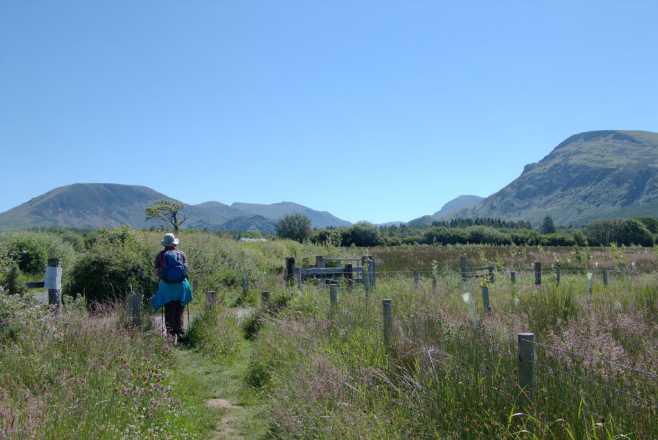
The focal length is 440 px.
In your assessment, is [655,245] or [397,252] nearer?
[655,245]

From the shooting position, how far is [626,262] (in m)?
17.2

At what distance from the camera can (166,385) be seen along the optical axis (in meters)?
4.85

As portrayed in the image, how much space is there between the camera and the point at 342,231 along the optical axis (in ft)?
200

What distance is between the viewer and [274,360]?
17.6ft

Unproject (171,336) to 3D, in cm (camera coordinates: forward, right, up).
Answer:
(694, -247, -182)

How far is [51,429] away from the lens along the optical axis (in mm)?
3107

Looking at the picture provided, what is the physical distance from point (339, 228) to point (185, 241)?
32749mm

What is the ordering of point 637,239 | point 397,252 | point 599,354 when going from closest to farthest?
point 599,354
point 397,252
point 637,239

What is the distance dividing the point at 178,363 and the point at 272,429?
2676 mm

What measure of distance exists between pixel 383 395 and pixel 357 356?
0.65 metres

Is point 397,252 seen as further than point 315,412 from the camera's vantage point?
Yes

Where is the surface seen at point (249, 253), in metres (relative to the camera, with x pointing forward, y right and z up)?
(24.09, -4.33, -1.84)

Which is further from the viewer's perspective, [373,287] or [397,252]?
[397,252]

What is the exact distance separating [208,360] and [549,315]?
15.6 feet

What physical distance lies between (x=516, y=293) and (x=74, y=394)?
6925 millimetres

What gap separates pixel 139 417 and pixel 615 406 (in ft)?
11.6

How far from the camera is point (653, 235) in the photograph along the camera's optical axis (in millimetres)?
68250

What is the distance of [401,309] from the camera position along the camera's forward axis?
5.39 metres

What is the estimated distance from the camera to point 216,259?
17.5m

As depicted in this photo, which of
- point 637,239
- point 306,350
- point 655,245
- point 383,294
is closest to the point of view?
point 306,350

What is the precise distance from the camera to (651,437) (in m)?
2.42

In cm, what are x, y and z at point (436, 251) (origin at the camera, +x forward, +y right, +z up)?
(3847, 938, -272)
